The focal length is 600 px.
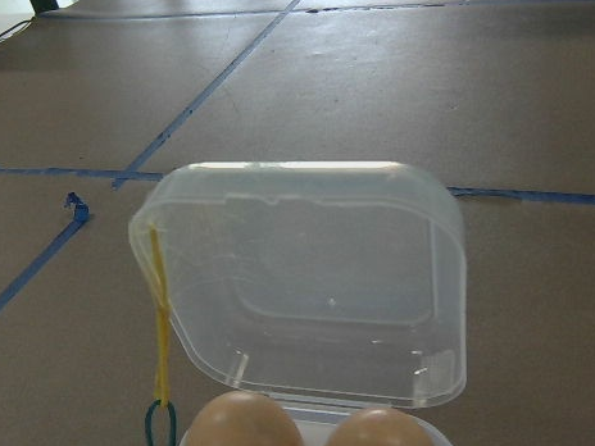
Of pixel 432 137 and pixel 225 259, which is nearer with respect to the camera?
pixel 225 259

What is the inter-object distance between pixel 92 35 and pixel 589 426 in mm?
789

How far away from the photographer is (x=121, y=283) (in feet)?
1.213

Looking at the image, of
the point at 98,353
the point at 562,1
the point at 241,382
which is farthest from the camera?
the point at 562,1

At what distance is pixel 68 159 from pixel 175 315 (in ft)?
1.165

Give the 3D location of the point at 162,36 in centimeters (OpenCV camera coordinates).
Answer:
(-17.6, -24.3, 77.5)

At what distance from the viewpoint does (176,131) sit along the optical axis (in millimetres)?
533

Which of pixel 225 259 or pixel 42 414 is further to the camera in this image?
pixel 42 414

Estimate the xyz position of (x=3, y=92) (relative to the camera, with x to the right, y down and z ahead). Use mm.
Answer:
(-336, -149, 688)

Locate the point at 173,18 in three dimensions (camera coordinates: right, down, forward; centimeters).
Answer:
(-17.4, -28.8, 83.7)

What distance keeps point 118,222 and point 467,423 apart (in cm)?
27.6

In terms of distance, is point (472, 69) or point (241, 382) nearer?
point (241, 382)

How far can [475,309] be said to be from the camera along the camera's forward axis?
306 millimetres

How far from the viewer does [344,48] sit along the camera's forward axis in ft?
2.110

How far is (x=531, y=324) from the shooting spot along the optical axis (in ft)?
0.959

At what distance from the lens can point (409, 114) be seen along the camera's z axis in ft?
1.622

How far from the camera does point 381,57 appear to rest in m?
0.607

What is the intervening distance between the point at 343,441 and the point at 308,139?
12.81 inches

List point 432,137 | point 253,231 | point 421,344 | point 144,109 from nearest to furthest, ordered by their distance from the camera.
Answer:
1. point 253,231
2. point 421,344
3. point 432,137
4. point 144,109

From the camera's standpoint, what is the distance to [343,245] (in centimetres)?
19.0

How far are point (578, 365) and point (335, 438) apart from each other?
0.451 feet

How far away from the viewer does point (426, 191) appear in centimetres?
15.8

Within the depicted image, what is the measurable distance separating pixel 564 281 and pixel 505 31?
388mm
